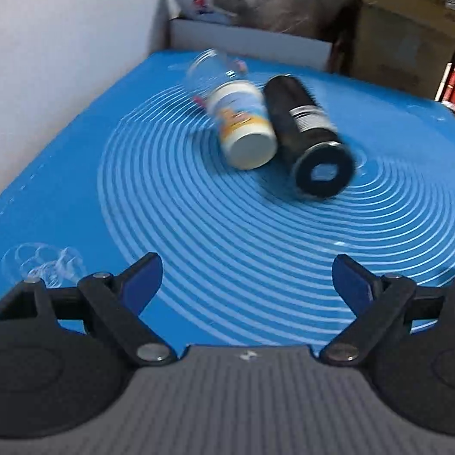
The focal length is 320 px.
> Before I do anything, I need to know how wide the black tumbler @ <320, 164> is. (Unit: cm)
6.2
